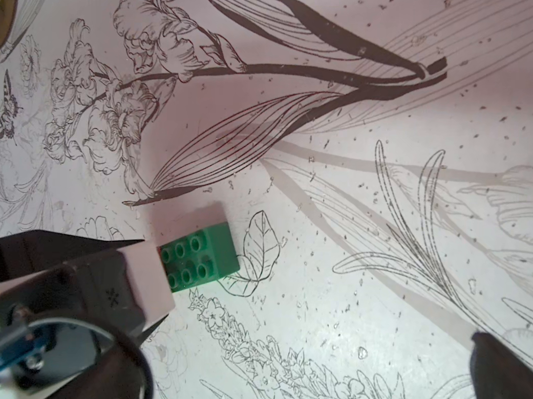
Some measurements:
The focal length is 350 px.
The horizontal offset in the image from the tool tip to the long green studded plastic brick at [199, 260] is 0.07 meters left.
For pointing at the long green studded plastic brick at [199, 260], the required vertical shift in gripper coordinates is down.
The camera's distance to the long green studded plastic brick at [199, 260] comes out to 0.22 meters.
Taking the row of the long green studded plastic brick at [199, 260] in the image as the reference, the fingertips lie below it.
